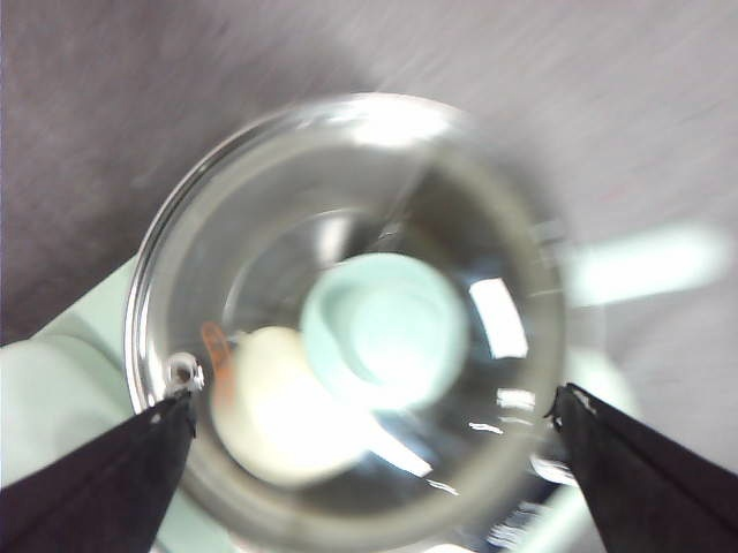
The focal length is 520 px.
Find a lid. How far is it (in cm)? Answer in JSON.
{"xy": [352, 271], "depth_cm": 15.6}
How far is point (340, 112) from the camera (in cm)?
17.6
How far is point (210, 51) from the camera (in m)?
0.32
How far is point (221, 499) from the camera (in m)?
0.17
